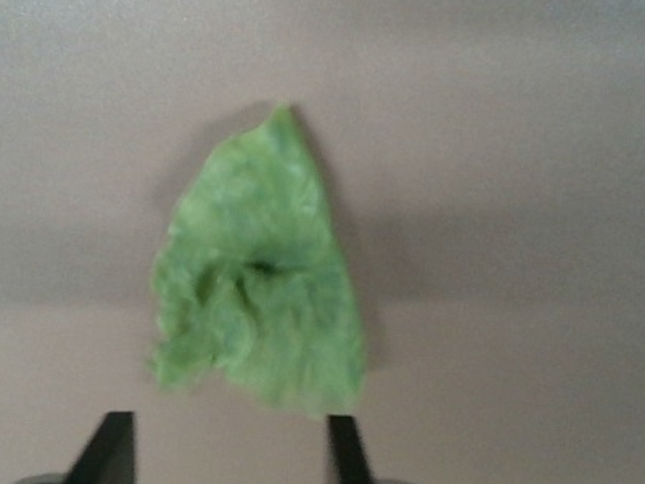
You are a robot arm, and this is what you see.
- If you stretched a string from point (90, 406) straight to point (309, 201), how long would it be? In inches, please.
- 5.6 in
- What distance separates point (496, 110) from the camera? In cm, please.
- 22.8 cm
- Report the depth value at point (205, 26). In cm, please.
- 21.4 cm
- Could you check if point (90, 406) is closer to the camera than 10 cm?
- no
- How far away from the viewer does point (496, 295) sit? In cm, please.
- 25.8 cm
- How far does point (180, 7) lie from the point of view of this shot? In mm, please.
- 211 mm
